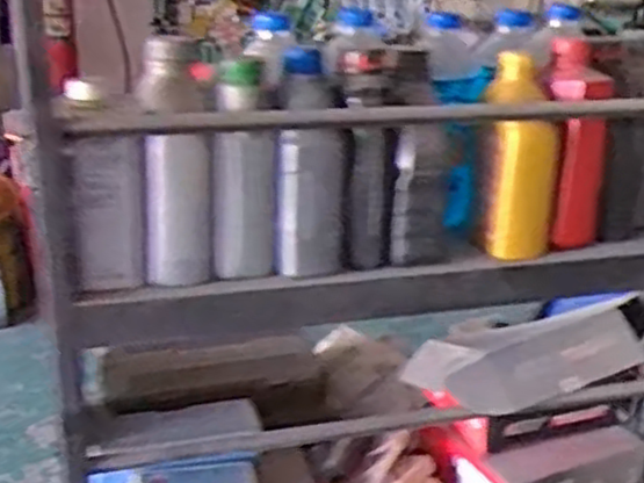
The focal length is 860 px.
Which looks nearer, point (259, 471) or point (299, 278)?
point (299, 278)

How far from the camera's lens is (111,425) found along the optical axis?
1.032 m

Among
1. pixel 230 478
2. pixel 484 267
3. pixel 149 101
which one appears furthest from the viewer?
pixel 230 478

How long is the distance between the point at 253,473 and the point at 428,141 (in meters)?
0.479

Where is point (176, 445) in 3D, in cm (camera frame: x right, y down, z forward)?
(-17.5, 24.6, 103.7)

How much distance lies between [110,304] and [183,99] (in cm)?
20.8

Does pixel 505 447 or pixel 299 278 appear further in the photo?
pixel 505 447

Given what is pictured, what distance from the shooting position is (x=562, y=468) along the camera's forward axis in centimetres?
105.7

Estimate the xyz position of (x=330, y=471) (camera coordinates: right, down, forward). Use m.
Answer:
(0.010, 0.291, 1.082)

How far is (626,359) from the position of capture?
1.055 metres

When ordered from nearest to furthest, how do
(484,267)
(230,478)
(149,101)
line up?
(149,101) → (484,267) → (230,478)

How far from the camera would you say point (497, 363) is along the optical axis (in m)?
1.034

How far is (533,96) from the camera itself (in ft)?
3.047

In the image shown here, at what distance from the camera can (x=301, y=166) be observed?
845 mm

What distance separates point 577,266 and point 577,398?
171mm

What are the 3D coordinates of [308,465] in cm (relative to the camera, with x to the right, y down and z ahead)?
(-1.7, 28.1, 107.7)

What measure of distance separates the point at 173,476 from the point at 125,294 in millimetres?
300

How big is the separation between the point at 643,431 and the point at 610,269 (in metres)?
0.235

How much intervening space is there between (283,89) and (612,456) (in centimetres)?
62.9

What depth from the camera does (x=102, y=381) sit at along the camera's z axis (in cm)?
118.0

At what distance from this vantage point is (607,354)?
3.470ft

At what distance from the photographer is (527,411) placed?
102.7 cm

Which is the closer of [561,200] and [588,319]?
[561,200]
